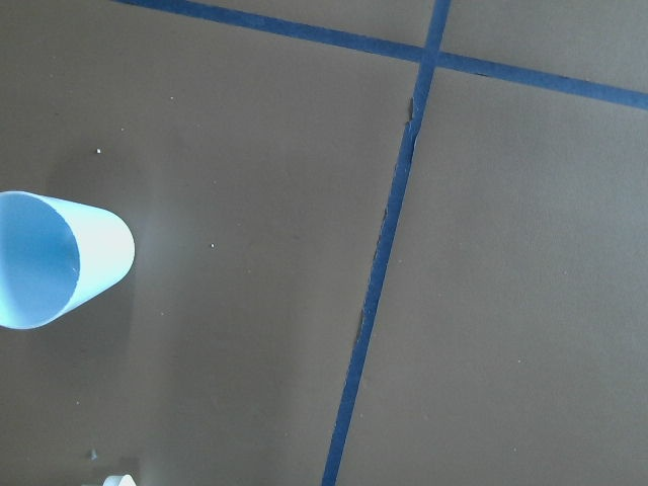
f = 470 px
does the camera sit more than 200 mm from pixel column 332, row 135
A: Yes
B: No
A
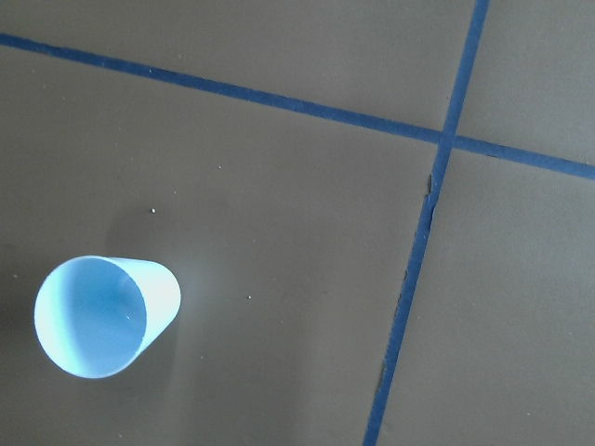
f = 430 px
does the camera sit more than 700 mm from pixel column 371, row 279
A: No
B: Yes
A
